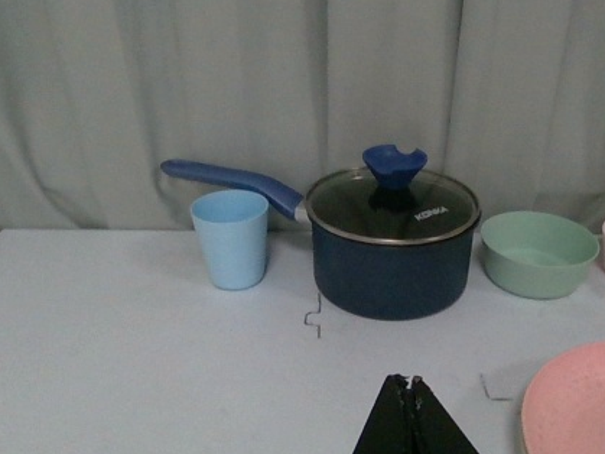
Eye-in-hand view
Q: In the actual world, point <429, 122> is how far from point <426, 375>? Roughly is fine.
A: 27 centimetres or so.
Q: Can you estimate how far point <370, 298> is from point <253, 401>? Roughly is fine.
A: That's roughly 15 centimetres.
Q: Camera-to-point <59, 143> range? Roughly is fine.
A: Maybe 65 centimetres.
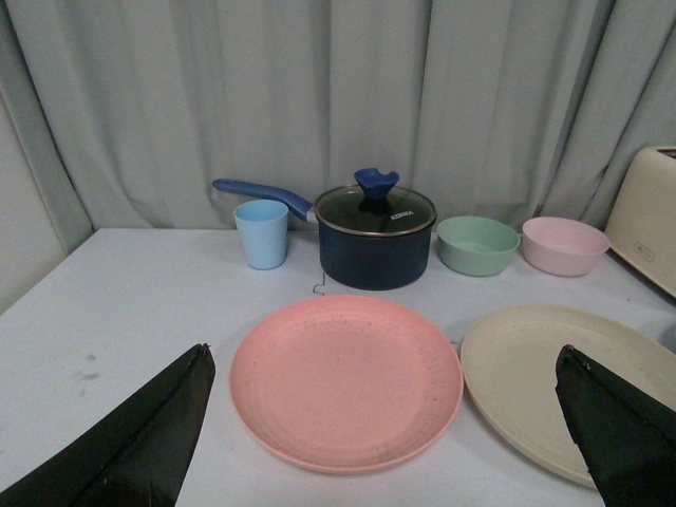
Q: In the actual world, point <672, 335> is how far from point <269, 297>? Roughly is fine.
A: 50 centimetres or so.
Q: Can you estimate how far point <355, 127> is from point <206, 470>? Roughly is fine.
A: That's roughly 47 centimetres.
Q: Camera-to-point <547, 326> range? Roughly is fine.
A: Maybe 49 centimetres.
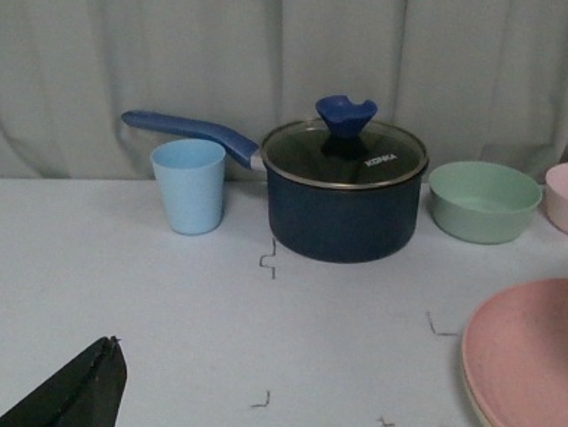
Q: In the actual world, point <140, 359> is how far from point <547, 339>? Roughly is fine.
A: 33 centimetres or so.
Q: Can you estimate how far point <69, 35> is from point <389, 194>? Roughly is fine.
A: That's roughly 37 centimetres.
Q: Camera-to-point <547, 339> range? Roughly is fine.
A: Maybe 45 centimetres.
